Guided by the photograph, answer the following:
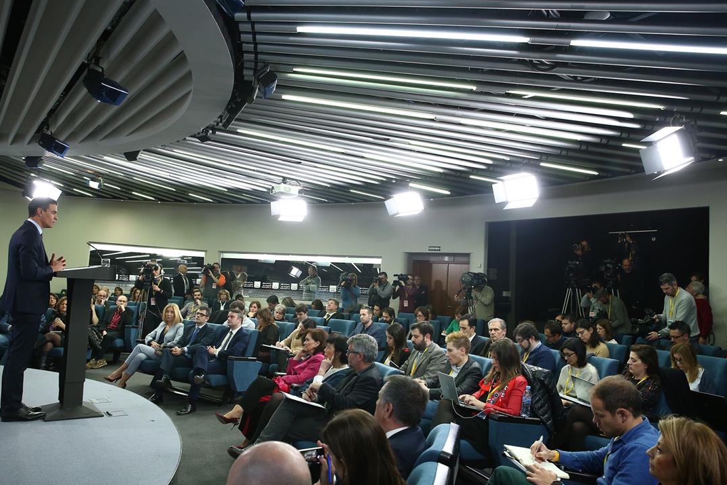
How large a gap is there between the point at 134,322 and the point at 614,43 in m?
7.84

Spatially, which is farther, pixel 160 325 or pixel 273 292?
pixel 273 292

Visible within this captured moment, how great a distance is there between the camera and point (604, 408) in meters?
2.48

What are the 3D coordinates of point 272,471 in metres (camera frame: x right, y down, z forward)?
(-0.20, 0.51, 1.18)

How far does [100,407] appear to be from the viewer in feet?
12.1

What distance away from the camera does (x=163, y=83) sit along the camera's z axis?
4.96 m

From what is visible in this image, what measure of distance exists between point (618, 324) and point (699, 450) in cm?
663

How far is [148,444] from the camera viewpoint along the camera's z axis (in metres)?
3.00

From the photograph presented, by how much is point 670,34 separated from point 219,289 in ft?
28.9

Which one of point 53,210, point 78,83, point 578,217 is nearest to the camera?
point 53,210

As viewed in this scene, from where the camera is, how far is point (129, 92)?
5135mm

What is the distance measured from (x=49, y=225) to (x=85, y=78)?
185 cm

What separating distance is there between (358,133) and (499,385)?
347cm

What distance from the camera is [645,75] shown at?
13.6ft

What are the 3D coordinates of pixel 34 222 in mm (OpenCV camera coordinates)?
(-1994, -121, 3185)

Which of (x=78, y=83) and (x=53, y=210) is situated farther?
(x=78, y=83)

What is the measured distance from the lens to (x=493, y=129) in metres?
5.88

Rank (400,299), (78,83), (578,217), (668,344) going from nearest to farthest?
(78,83) → (668,344) → (578,217) → (400,299)

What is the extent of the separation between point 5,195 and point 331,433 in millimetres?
12916

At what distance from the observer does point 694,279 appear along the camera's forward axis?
7.08 meters

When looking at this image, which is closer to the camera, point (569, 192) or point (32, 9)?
point (32, 9)

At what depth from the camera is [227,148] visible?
737 cm

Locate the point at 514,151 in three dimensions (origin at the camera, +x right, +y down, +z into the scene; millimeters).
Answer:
(1856, -1112, 6601)
